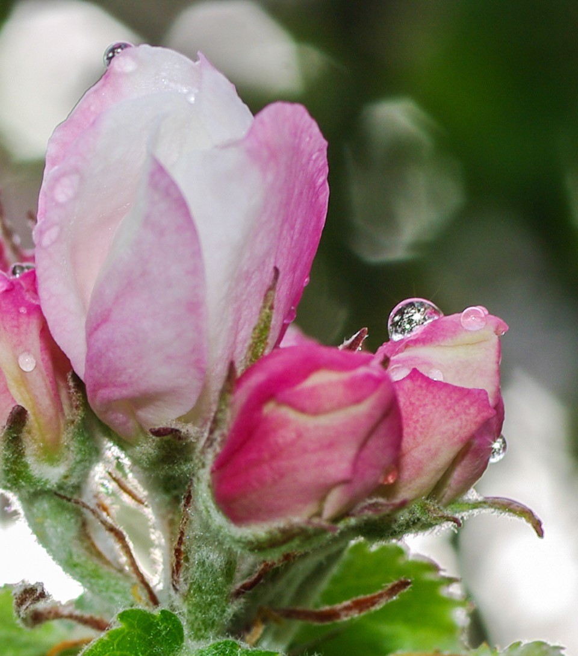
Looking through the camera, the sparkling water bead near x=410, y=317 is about 85 millimeters away.
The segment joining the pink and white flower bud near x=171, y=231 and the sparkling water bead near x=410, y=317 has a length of 18 millimeters.
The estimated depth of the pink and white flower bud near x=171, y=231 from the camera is 72 millimeters.
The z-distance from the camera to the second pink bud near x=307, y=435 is 72 millimeters.
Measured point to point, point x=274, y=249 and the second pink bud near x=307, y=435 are 10 millimeters apart.
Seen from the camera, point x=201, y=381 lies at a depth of 77 millimeters.
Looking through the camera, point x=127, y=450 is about 82 millimeters away.
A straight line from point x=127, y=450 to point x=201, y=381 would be 8 millimeters long.
